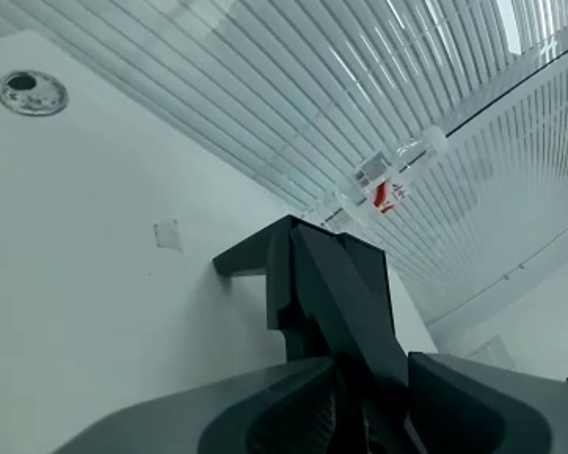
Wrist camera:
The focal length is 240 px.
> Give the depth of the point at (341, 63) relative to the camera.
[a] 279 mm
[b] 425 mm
a
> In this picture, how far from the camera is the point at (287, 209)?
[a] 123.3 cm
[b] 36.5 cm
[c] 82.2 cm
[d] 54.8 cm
b
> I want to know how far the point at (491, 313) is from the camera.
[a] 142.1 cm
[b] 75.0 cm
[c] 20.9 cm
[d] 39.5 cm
a
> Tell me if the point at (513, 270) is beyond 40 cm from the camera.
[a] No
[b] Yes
b
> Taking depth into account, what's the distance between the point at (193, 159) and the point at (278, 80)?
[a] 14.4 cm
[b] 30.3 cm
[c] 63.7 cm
a
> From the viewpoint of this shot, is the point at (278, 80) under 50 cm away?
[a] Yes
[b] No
a
